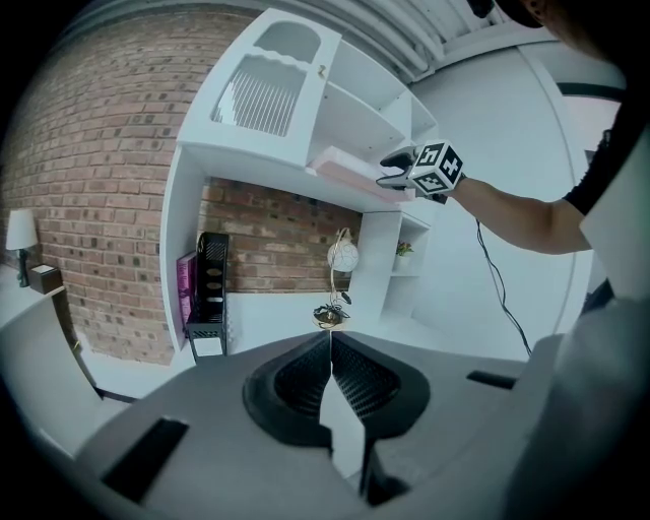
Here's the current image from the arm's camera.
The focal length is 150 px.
Operator: Check whether the camera can see a round white globe. Write 1 for yes and 0 for no.
Robot: 1
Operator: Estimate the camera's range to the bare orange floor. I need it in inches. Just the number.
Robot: not visible
Operator: Depth check: which is nearer the camera, the point at (466, 256) or the point at (408, 374)?
Robot: point at (408, 374)
